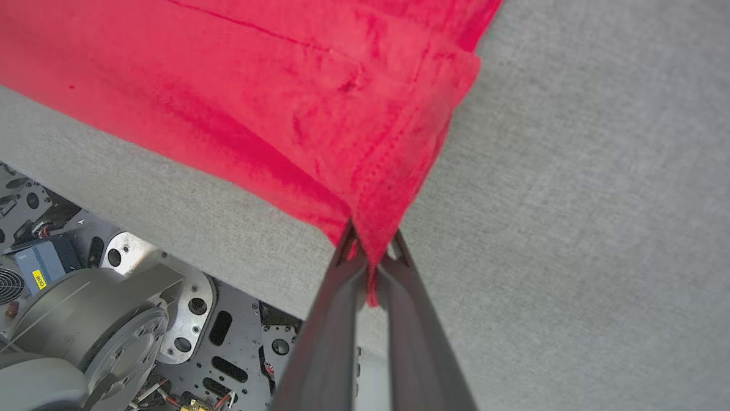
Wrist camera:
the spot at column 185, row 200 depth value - 0.17 m
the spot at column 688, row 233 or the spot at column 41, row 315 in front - the spot at column 688, row 233
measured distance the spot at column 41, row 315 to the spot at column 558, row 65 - 0.48 m
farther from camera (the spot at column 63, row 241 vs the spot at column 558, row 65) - the spot at column 63, row 241
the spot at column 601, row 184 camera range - 0.13 m
